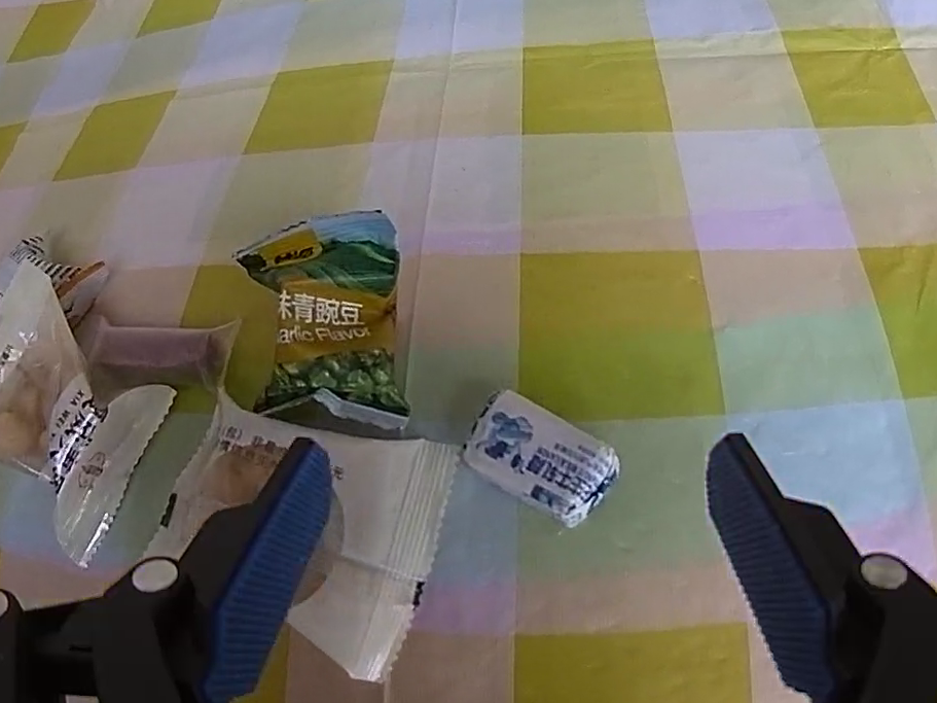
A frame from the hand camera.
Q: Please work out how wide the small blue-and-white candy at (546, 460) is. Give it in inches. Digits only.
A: 0.8
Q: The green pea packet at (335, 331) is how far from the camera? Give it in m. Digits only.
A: 0.160
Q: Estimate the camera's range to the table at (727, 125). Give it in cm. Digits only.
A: 22.4
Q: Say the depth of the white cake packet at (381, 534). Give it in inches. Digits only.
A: 5.6
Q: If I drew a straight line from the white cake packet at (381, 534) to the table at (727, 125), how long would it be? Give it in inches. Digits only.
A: 7.2
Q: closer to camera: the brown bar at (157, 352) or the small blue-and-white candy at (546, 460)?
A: small blue-and-white candy
